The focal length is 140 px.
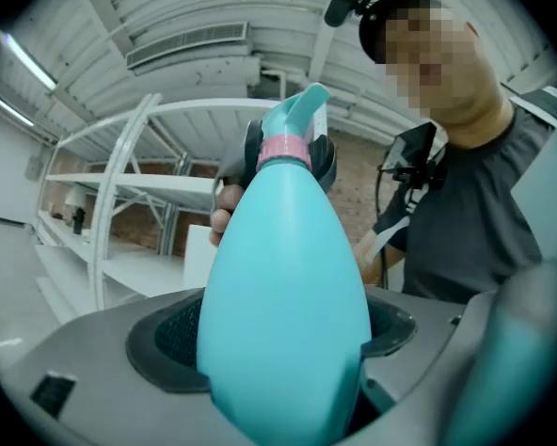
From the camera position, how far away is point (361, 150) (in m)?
1.273

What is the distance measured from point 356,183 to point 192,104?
4.489 feet

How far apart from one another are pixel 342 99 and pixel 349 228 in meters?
1.124

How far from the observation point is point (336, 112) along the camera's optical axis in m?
1.036

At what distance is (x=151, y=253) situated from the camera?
86.8cm

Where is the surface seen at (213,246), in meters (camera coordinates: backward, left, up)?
(-0.460, 0.224, -0.084)

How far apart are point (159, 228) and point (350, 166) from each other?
1879 mm

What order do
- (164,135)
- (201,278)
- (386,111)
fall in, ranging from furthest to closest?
1. (386,111)
2. (164,135)
3. (201,278)

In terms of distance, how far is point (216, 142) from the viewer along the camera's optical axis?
2.763 ft

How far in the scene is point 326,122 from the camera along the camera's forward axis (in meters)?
0.508

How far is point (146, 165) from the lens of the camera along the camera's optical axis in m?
1.100

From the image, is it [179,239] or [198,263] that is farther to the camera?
[179,239]

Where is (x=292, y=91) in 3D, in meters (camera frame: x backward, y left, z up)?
(-1.014, -0.133, 1.206)

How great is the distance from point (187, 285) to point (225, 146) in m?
0.884

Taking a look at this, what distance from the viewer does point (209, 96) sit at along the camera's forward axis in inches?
40.25

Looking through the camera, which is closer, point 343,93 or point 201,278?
point 201,278

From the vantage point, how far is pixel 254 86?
37.80 inches

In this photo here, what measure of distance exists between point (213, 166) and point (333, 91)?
1234mm

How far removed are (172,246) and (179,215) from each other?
0.944ft

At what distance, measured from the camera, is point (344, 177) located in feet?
3.985

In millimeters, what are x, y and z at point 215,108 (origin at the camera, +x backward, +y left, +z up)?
(-532, 299, 548)

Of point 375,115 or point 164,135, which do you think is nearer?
point 164,135

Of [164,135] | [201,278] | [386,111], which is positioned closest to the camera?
[201,278]
